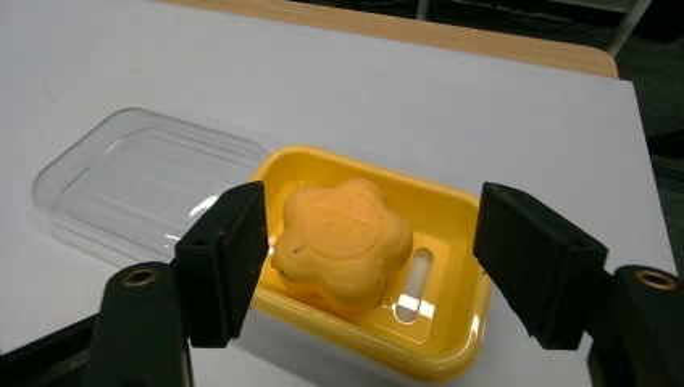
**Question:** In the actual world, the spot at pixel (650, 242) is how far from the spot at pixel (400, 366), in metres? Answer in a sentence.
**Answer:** The spot at pixel (650, 242) and the spot at pixel (400, 366) sit about 0.174 m from each other.

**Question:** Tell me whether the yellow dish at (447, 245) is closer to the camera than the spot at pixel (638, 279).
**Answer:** No.

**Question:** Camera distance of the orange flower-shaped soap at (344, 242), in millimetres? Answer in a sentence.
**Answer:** The orange flower-shaped soap at (344, 242) sits 151 mm from the camera.

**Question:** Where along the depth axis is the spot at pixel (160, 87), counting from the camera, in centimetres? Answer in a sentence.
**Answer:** The spot at pixel (160, 87) lies at roughly 29.9 cm from the camera.

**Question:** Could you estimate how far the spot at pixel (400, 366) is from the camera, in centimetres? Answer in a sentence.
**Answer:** The distance from the camera to the spot at pixel (400, 366) is 13.3 cm.

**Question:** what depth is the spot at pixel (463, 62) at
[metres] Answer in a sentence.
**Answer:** In camera coordinates, the spot at pixel (463, 62) has a depth of 0.312 m.

